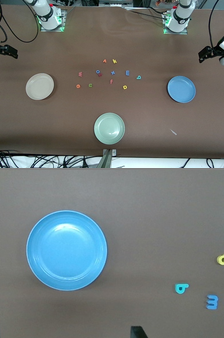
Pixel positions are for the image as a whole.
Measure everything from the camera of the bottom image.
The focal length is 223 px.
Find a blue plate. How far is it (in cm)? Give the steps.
Position in the image: (66, 250)
Endpoints: (26, 250), (107, 250)
Apparent size = 107 - 26 = 81 px
Actual size: about 19.8 cm
Distance = focal length * actual size / apparent size = 223 * 19.8 / 81 = 54.5 cm
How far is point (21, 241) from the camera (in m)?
0.567
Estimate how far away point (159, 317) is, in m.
0.578
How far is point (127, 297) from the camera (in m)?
0.574
